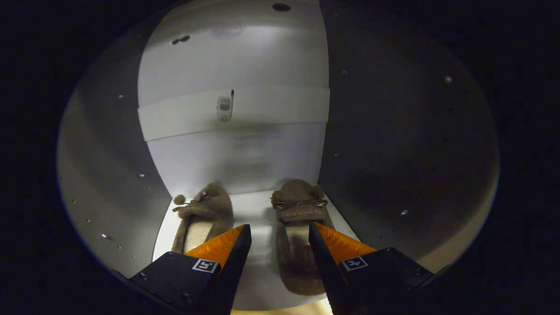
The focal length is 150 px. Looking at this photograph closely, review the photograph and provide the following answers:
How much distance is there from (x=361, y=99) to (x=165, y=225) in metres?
0.39

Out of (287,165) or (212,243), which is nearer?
(212,243)

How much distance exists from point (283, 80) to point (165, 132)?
0.22 m

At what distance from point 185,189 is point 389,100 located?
0.38m

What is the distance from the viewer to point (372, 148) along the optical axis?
16.3 cm

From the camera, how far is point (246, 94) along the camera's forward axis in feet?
0.70

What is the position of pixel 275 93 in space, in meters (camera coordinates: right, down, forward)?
(-0.007, -0.115, 0.220)

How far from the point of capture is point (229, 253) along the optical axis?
0.08 metres

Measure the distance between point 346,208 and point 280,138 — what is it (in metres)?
0.18

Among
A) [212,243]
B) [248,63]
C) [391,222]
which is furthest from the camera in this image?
[248,63]

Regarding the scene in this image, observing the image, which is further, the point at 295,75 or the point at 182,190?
the point at 182,190

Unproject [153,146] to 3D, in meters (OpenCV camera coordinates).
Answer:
(-0.231, -0.026, 0.209)

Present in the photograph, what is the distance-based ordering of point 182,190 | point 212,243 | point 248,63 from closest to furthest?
point 212,243 → point 248,63 → point 182,190

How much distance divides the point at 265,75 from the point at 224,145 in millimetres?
146

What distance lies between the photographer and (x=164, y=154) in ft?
0.73

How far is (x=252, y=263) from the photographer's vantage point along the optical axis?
0.15 metres

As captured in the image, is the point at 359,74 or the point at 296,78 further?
the point at 296,78

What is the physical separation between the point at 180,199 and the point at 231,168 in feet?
0.38

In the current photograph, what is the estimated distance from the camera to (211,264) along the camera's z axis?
60 millimetres

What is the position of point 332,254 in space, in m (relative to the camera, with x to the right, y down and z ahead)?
(0.036, 0.076, 0.079)

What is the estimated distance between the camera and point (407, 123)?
0.10 m

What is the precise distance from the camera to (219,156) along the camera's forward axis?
0.25 meters

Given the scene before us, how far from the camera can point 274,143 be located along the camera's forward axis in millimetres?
263
